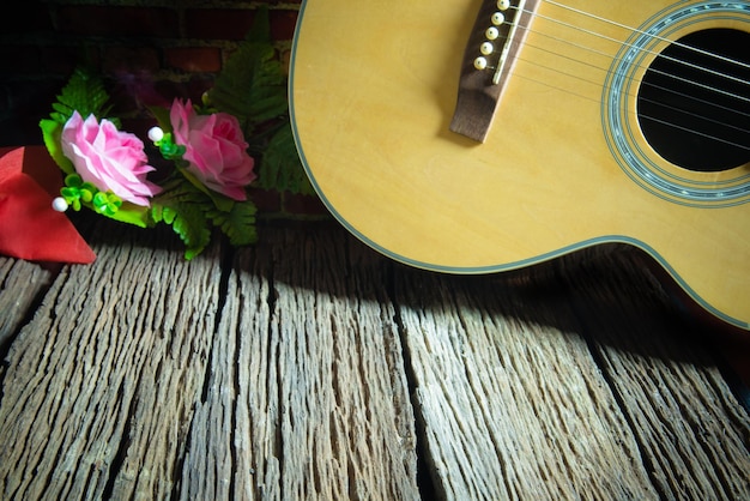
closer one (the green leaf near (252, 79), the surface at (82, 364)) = the surface at (82, 364)
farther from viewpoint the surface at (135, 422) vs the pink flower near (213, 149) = the pink flower near (213, 149)
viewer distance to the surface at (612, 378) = 25.2in
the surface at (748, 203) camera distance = 24.5in
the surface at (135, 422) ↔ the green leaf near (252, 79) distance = 12.0in
